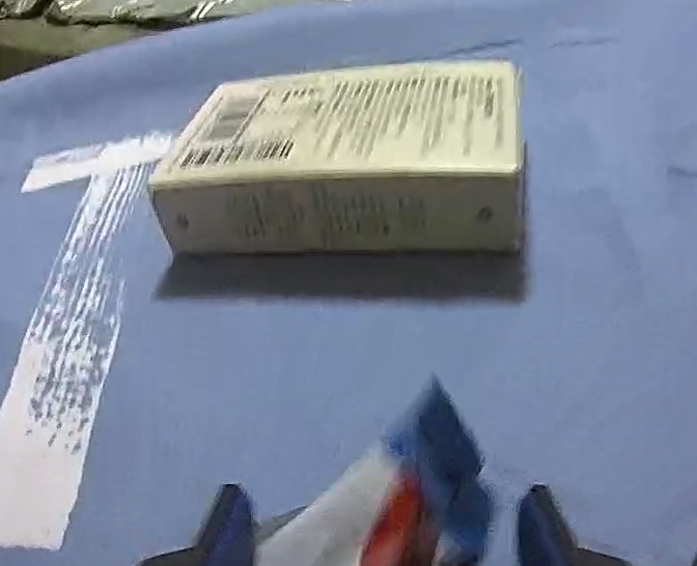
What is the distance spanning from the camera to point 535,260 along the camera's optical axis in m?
0.186

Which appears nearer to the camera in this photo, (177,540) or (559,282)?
(177,540)

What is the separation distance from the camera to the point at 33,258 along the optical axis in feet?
0.788

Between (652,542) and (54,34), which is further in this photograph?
(54,34)

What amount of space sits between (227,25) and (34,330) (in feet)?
0.664

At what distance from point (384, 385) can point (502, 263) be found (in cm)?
5.5

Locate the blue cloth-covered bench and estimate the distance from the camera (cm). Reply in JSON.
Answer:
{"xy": [595, 310], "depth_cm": 16.8}

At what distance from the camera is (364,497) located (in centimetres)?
11.1

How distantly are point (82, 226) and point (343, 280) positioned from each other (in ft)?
0.406

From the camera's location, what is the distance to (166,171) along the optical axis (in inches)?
8.00

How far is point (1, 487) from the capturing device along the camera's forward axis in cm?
16.0

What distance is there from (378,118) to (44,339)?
13.5 cm

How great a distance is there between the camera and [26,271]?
0.771ft

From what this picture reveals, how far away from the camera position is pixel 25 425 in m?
0.176

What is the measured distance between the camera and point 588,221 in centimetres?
19.3

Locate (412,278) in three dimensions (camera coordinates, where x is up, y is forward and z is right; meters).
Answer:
(0.001, 0.191, 0.019)

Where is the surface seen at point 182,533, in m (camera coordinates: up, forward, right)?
(-0.060, 0.142, -0.041)

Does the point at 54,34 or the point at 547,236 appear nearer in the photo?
the point at 547,236
